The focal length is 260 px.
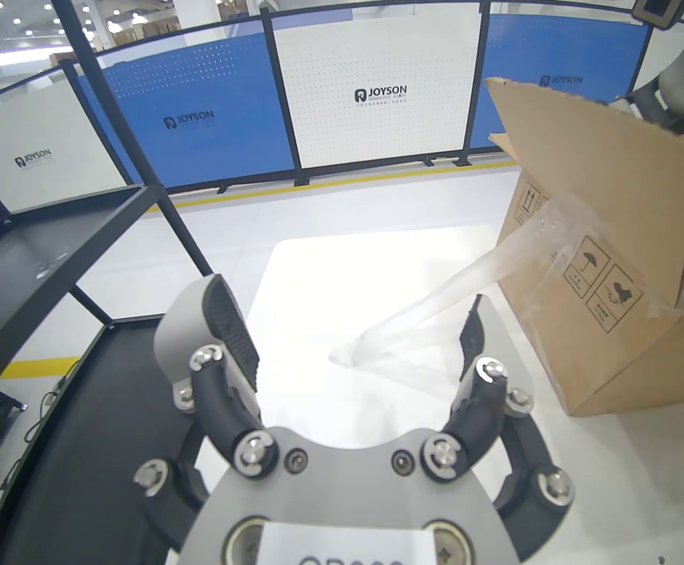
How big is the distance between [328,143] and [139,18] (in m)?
1.927

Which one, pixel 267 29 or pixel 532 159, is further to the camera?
pixel 267 29

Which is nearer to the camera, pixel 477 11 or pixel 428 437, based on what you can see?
pixel 428 437

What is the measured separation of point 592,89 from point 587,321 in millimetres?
2957

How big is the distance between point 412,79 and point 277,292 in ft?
7.166

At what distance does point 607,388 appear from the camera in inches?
7.96

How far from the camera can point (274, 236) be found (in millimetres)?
1680

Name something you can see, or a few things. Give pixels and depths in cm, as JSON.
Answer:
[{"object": "box", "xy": [587, 300], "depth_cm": 21.2}]

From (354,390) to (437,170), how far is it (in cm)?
224.7

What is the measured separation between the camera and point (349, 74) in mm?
1787

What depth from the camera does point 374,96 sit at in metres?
1.893

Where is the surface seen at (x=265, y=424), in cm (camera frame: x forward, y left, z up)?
(27.7, 8.9, -15.6)

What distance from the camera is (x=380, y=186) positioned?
80.36 inches

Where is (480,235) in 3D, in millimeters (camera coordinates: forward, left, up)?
(471, -249, 89)

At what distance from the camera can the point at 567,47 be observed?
1.684m

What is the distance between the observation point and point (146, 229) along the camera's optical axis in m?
1.922

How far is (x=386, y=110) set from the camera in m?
1.963

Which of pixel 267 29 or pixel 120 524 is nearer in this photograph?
pixel 120 524
